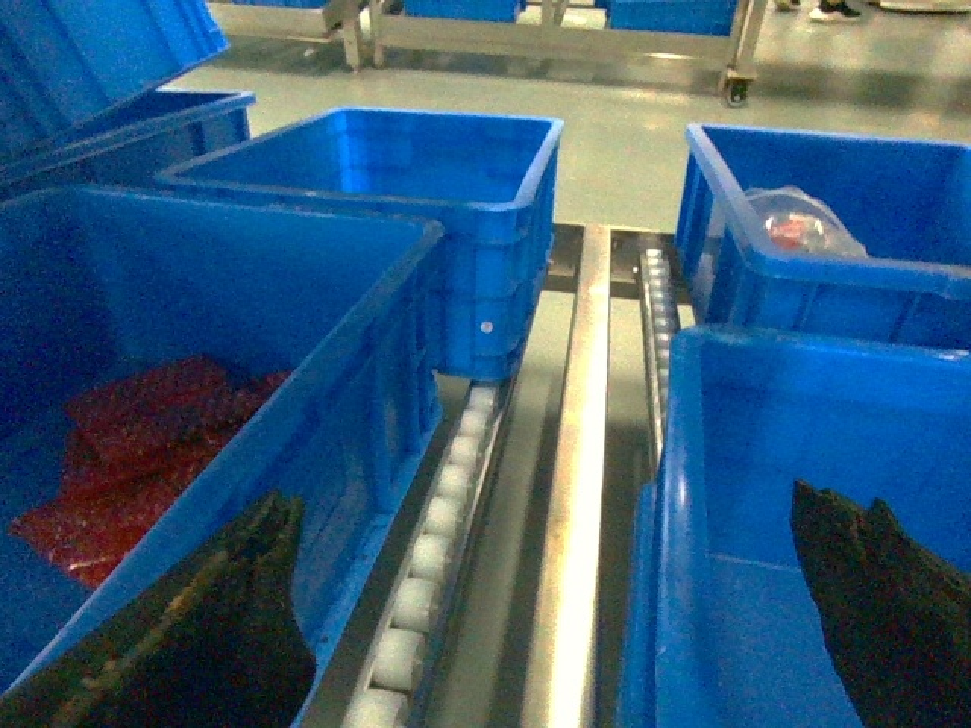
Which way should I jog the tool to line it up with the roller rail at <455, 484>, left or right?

left

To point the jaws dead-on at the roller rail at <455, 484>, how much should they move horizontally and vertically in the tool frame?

4.0 cm left and 23.2 cm down

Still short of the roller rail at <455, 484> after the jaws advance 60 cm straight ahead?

no

